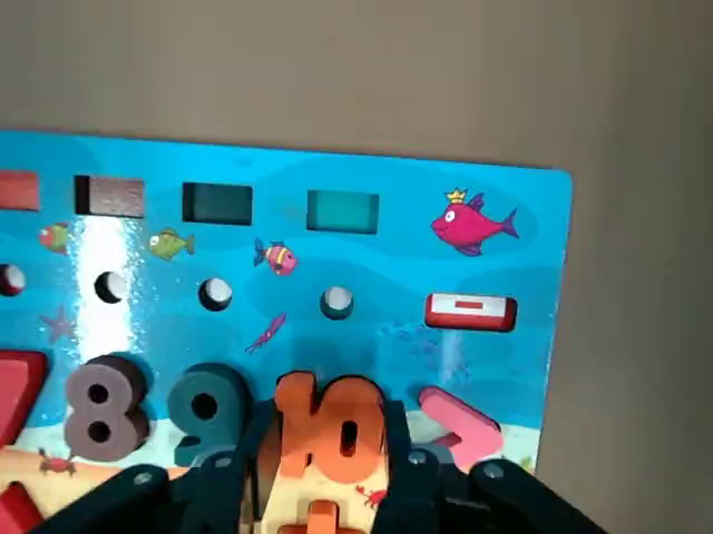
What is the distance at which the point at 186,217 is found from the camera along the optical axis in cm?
15.9

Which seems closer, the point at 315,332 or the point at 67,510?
the point at 67,510

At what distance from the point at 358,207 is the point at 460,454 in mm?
100

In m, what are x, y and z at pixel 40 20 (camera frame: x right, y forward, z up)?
(-0.112, 0.152, 0.088)

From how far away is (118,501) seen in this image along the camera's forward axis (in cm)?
9.4

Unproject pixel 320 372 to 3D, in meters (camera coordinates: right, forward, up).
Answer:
(-0.014, 0.164, -0.039)

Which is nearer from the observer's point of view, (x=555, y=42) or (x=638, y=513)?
(x=555, y=42)

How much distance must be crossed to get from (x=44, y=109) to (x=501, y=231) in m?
0.173

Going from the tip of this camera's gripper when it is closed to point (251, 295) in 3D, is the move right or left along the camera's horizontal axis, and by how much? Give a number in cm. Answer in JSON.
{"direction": "left", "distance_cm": 3.1}

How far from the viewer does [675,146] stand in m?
0.156

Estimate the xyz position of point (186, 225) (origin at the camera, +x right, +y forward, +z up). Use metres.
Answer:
(-0.063, 0.158, 0.016)

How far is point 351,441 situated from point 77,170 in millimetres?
143

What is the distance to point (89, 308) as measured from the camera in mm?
162

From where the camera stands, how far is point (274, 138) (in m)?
0.157

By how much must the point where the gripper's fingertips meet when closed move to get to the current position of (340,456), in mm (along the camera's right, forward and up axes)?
(2, 1, -14)

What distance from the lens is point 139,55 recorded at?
0.153m

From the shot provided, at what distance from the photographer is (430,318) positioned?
162mm

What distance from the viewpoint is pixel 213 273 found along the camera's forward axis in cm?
16.0

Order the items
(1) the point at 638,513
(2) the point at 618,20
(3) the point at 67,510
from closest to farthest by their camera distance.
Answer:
1. (3) the point at 67,510
2. (2) the point at 618,20
3. (1) the point at 638,513

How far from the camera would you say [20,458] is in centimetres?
16.8

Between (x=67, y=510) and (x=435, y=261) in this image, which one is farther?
(x=435, y=261)

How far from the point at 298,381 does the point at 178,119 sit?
105 millimetres

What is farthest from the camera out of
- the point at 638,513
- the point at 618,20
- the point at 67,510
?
the point at 638,513

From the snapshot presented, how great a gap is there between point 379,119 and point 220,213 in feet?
0.222

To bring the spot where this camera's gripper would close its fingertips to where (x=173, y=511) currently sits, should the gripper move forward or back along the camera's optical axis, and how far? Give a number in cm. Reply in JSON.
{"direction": "back", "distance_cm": 6.5}

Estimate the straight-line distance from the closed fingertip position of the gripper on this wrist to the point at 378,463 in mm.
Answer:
23

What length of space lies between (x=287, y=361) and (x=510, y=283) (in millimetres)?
88
